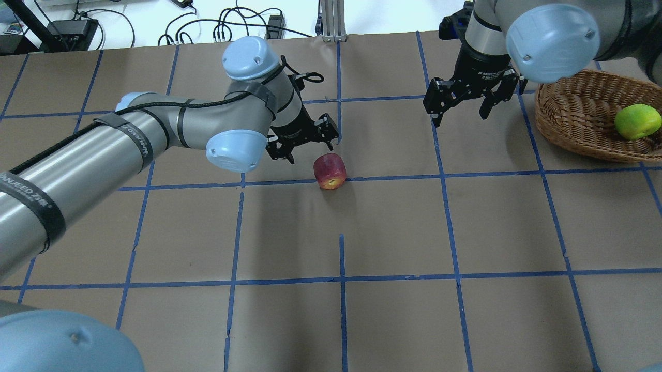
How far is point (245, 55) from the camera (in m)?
0.515
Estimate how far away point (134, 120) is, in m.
0.466
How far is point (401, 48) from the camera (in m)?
1.044
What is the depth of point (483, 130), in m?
0.917
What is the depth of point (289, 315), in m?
0.764
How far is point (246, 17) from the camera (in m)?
1.215
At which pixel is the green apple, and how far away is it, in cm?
(634, 121), 81.8 cm
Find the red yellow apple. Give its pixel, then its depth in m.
(329, 169), 0.827 m
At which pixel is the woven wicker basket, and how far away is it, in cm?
(578, 111), 90.6 cm
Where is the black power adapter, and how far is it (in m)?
(64, 35), 1.230 m
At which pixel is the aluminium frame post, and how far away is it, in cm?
(333, 11), 97.3 cm
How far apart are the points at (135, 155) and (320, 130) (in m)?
0.371
